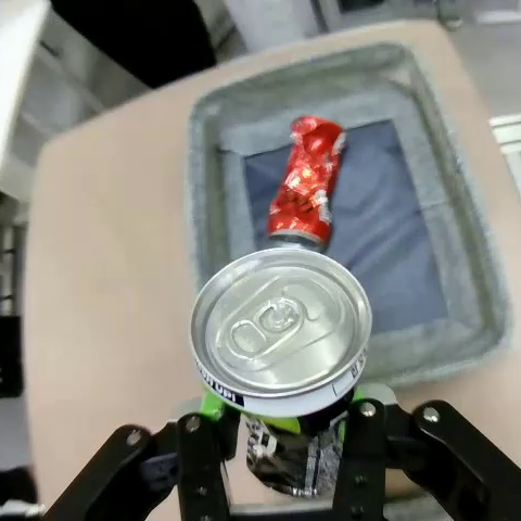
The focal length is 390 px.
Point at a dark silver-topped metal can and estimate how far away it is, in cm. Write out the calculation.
Location: (280, 335)
Edge pixels: (192, 342), (353, 386)
Span in the image = sqrt((353 - 192)^2 + (386 - 342)^2) = 167 px
Real span: about 5.1 cm
Depth = focal length * real span / span in the image = 390 * 5.1 / 167 = 11.9 cm
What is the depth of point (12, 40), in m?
0.742
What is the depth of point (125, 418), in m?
0.377
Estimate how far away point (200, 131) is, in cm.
35.1
